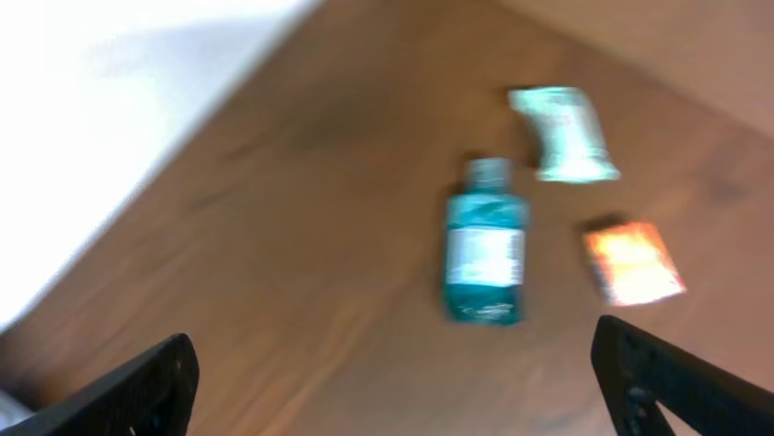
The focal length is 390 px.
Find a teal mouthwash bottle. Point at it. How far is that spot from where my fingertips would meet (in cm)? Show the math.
Where the fingertips would meet: pixel (382, 360), depth: about 9.5 cm
Teal mouthwash bottle: pixel (487, 213), depth: about 42.9 cm
Forward = object depth - fingertip depth = 42.9 - 9.5 = 33.4 cm
Right of the fingertips: about 11.4 cm
Down from the fingertips: about -3.8 cm
Total distance = sqrt(forward^2 + right^2 + down^2) = sqrt(33.4^2 + 11.4^2 + (-3.8)^2) = 35.5 cm
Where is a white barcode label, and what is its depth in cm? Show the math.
Pixel: (485, 247)
Opposite edges: (484, 284), (486, 227)
Size in pixels = sqrt((486 - 484)^2 + (284 - 227)^2) = 57 px
Real size: about 6.0 cm
Distance from the camera = focal length * real size / size in pixels = 390 * 6.0 / 57 = 41.1 cm
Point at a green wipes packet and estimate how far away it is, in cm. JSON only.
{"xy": [554, 107], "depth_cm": 45.9}
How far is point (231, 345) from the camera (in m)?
0.455
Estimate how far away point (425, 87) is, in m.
0.510
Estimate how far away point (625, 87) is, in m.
0.468
